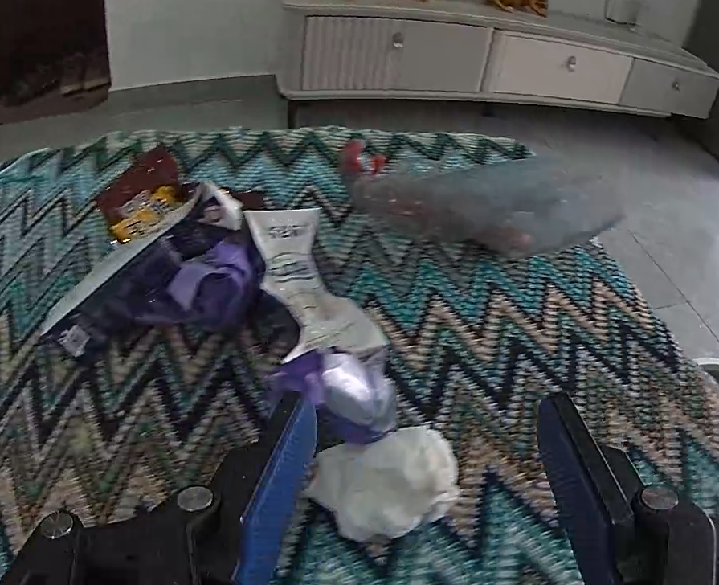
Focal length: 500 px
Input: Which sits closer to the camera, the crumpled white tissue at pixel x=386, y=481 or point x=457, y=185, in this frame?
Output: the crumpled white tissue at pixel x=386, y=481
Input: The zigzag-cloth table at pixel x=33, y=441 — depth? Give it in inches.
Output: about 8.6 in
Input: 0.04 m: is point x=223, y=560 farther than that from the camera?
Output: yep
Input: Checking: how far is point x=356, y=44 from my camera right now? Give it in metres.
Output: about 1.287 m
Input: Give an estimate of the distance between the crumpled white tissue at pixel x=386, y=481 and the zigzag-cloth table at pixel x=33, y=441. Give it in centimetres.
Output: about 19.2 cm
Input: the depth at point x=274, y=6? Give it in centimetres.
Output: about 139.9 cm
